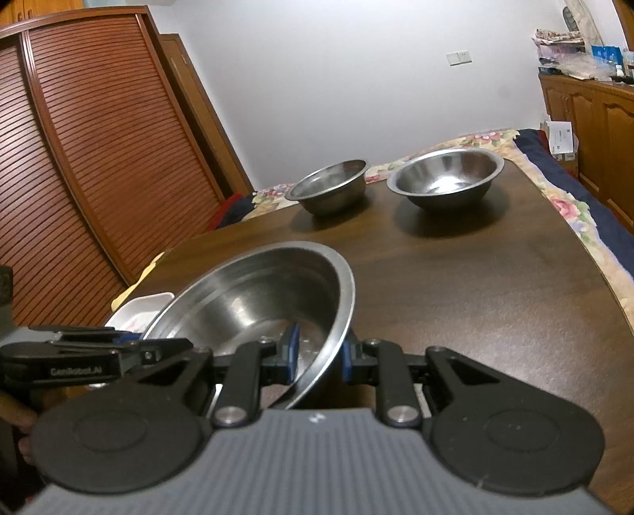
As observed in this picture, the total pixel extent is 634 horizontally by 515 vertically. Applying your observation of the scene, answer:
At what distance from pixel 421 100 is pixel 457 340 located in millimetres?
2068

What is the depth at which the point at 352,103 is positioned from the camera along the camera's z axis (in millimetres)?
1893

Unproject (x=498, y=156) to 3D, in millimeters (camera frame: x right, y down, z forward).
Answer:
(190, -112, 254)

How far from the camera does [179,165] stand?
3.992 feet

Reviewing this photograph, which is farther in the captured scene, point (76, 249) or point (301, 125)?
point (301, 125)

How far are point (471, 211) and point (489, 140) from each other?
3.689 ft

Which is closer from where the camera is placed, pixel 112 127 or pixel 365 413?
pixel 365 413

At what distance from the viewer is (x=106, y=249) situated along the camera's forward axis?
2.773 ft

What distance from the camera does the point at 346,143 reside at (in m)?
2.098

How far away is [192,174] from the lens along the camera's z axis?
4.240 ft

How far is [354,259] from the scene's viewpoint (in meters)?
0.279

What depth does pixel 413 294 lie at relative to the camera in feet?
0.681

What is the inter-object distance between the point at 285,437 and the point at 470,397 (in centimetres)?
4.6

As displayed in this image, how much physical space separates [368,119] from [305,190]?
180.2cm

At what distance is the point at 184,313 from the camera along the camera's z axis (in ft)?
0.637

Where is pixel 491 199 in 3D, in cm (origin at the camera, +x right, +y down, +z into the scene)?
(17.7, -6.4, 26.0)

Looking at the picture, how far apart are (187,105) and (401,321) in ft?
5.001

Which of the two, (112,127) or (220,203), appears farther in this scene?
(220,203)

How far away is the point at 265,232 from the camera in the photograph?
1.443 ft

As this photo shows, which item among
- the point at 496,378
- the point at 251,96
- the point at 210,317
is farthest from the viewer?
the point at 251,96

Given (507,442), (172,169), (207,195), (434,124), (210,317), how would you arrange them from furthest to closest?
(434,124), (207,195), (172,169), (210,317), (507,442)

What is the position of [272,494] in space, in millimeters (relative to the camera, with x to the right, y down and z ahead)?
(-8, 40, 38)

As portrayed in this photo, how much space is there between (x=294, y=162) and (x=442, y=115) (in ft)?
4.049
